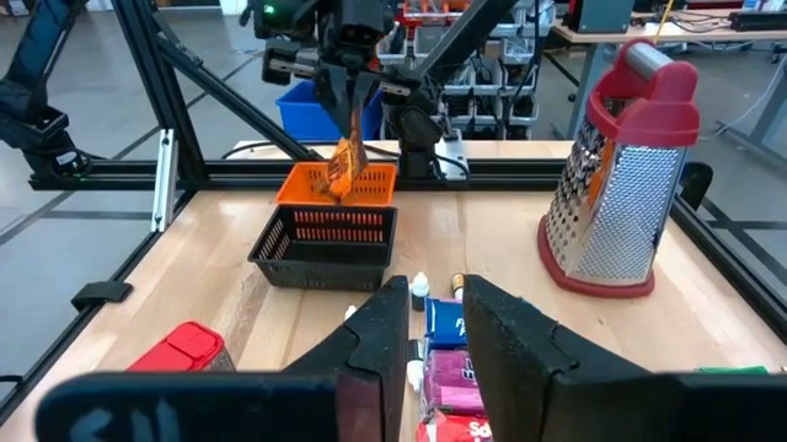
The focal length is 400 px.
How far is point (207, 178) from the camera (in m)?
0.656
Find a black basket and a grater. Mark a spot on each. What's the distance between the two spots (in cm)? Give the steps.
Black basket: at (324, 246), depth ≈ 52.6 cm
Grater: at (603, 222), depth ≈ 40.2 cm
Gap across the image ≈ 30.8 cm
Depth gap = 52.6 - 40.2 = 12.4 cm
Total distance = √(gap across the image² + depth gap²) = √(30.8² + 12.4²) = 33.2 cm
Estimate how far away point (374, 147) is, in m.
0.738
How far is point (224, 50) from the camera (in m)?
4.532
